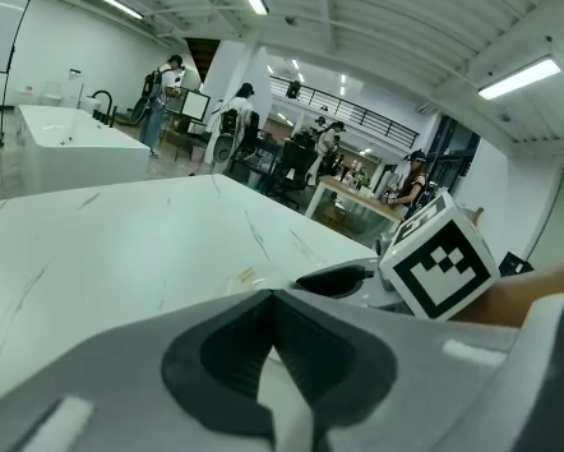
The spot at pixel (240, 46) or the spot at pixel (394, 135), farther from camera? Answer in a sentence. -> The spot at pixel (394, 135) is the more distant one.
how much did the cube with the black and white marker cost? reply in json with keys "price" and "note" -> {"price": null, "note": "can't tell the price from a photo"}
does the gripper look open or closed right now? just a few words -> hard to tell from here
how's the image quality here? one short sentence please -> it's a bit soft and grainy, with strong wide-angle distortion.
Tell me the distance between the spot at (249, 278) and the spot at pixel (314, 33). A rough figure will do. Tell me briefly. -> About 368 cm, straight-line.
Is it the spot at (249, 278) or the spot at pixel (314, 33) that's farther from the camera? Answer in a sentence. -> The spot at pixel (314, 33), it's more distant.
